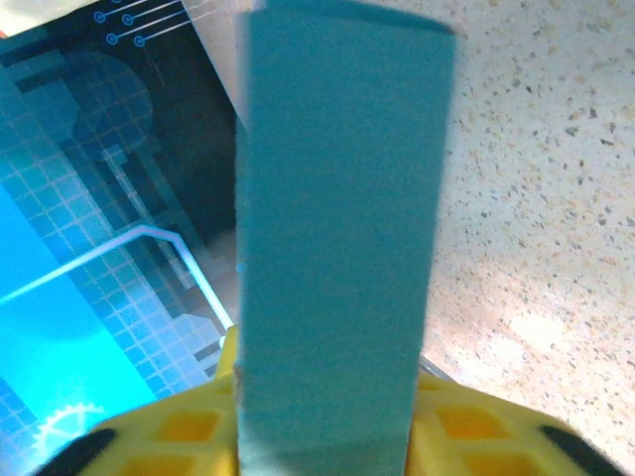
(1) Do you have the blue panel in sight? (Y/N)
Solution: Y
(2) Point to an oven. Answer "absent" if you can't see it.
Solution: absent
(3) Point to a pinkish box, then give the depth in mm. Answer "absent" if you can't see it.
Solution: absent
